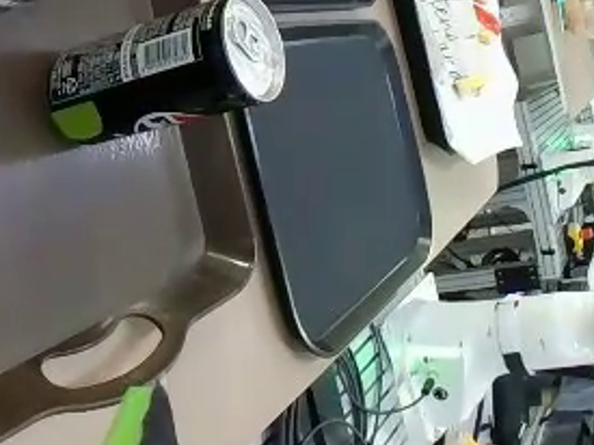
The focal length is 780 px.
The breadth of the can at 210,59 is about 48 mm.
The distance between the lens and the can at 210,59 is 327 mm.
